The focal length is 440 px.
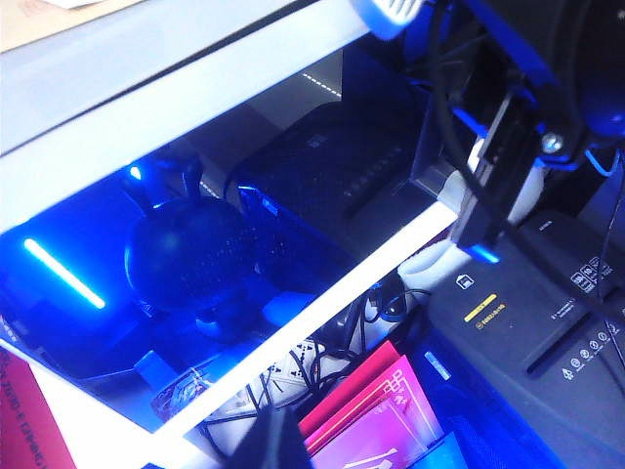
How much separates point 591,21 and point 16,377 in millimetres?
473

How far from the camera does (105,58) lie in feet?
0.608

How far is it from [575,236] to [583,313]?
12.9 centimetres

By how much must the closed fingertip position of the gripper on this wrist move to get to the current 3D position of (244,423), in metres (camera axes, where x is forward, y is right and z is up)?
(0.655, -0.119, -0.279)

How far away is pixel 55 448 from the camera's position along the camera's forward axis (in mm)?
362

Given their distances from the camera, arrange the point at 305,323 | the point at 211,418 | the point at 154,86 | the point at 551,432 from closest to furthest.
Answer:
1. the point at 154,86
2. the point at 305,323
3. the point at 551,432
4. the point at 211,418

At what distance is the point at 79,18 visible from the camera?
19.8 cm

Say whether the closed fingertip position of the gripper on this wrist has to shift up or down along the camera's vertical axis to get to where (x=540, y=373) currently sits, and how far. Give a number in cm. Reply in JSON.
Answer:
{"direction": "down", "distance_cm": 13.8}

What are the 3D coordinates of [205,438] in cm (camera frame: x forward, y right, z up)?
(72.7, -18.8, -33.1)

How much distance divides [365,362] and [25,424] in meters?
0.372

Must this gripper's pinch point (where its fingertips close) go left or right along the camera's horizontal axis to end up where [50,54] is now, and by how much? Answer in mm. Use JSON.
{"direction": "left", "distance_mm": 103}

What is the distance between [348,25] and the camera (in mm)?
217

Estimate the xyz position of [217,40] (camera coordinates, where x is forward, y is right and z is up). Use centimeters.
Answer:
(19.5, -4.5, 8.5)

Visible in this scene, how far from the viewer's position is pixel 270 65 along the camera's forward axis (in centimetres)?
20.2

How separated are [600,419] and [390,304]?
11.67 inches

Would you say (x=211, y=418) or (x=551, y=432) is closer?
(x=551, y=432)

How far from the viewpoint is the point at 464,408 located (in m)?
0.650

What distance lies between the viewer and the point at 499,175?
185 mm

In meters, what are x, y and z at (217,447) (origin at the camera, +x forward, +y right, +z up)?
(0.728, -0.169, -0.347)

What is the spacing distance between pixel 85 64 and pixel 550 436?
60.0 centimetres

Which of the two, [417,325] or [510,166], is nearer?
[510,166]

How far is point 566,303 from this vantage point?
61.8 cm

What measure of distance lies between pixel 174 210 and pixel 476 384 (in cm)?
44.2

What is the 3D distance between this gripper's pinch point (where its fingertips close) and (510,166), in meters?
0.143

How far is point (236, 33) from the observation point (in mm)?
198

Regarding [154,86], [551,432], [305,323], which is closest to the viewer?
[154,86]
